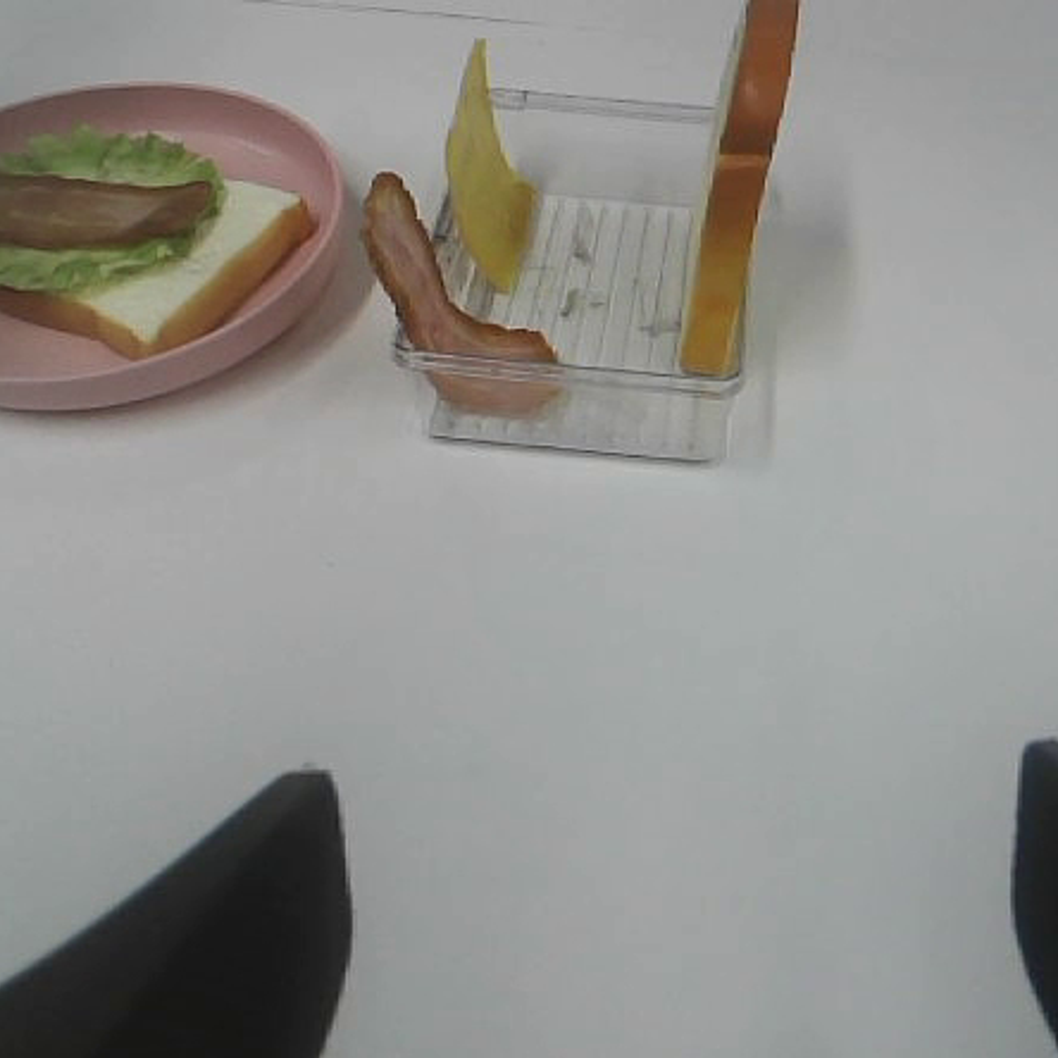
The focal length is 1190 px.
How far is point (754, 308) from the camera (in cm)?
53.3
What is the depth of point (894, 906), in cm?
35.7
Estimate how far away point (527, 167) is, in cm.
57.9
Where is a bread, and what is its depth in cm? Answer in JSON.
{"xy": [163, 308], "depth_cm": 48.0}
